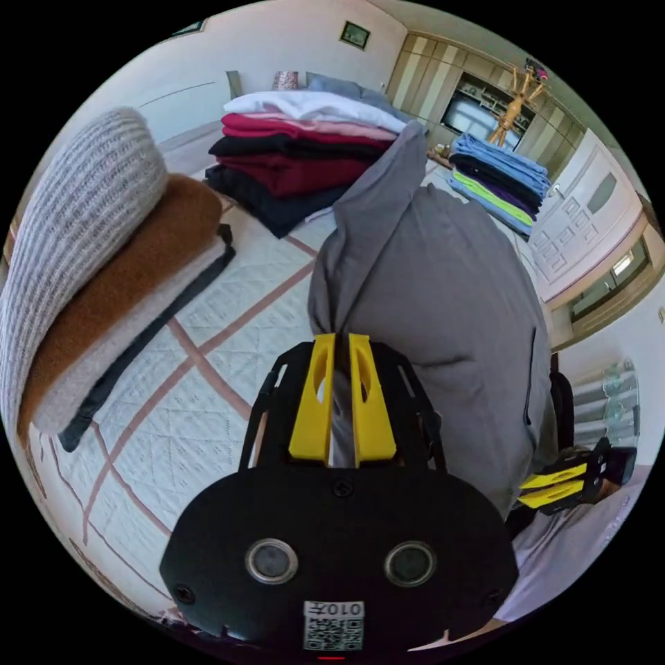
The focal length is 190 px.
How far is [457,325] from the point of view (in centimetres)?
22.8

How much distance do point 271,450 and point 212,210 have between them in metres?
0.195

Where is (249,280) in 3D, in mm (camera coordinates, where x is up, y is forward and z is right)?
(69, 208, -99)

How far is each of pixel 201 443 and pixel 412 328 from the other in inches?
9.82

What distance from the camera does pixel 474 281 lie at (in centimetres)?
27.2

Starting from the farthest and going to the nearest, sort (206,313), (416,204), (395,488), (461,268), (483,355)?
(416,204), (461,268), (483,355), (206,313), (395,488)

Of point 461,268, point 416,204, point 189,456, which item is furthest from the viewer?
point 416,204

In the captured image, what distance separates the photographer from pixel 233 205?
0.257 meters

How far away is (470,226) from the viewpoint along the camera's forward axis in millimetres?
351

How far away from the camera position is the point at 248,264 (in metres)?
0.217

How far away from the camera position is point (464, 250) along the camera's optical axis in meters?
0.301

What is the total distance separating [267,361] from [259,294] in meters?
0.078

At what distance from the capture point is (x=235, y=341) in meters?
0.179

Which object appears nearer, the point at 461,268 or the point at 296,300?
the point at 296,300

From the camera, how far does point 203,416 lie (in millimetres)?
146

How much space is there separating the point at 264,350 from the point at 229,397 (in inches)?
2.18

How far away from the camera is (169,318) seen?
16.7 centimetres

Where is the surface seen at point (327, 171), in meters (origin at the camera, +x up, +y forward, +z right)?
(0.231, 0.208, -0.010)

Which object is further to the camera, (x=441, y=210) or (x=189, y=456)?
(x=441, y=210)

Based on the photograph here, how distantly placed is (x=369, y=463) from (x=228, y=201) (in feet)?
1.314

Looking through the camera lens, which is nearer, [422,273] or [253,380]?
[253,380]

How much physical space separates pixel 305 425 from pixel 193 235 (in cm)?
18.1

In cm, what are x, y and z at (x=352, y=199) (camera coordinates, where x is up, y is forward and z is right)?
(22.3, 26.5, 2.9)
